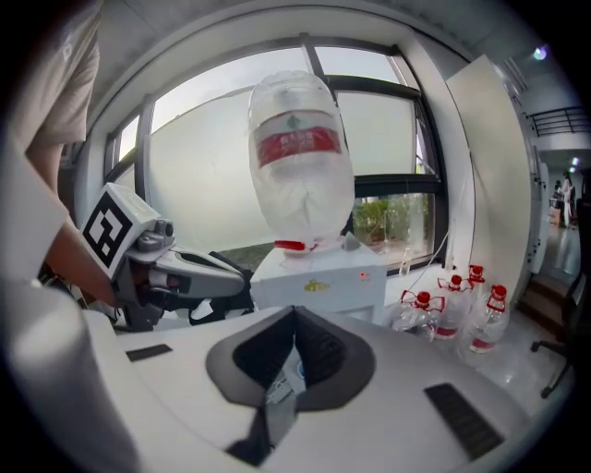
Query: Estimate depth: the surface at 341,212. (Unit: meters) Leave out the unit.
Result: 0.288
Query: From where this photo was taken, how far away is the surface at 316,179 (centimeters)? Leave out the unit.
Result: 25.8
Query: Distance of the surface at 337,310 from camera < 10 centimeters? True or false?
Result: False
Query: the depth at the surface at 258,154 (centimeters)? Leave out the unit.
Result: 28.9
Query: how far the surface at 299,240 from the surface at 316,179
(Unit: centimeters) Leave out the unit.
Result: 13.6
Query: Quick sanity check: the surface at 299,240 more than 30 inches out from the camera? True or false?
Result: False
